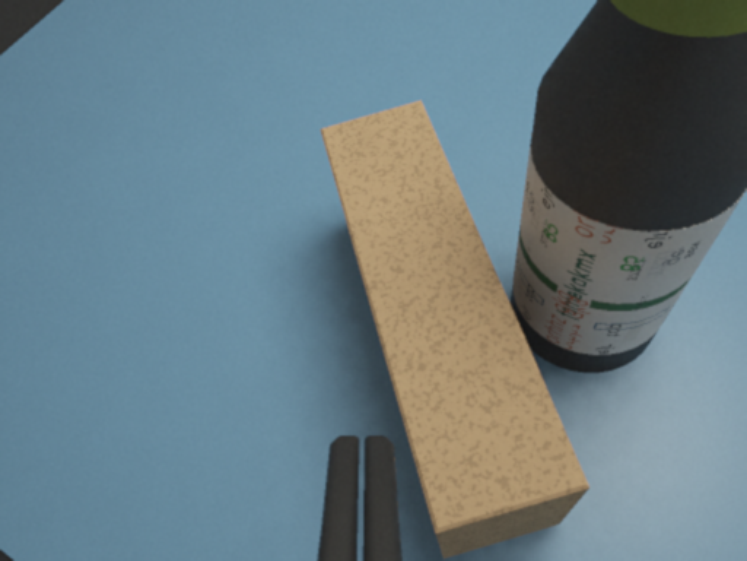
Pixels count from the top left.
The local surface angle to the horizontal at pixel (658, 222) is 90°.
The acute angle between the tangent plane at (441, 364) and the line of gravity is 90°.
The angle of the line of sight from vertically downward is 32°.
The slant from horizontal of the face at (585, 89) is 67°.
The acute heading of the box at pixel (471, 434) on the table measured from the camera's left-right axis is 76°.
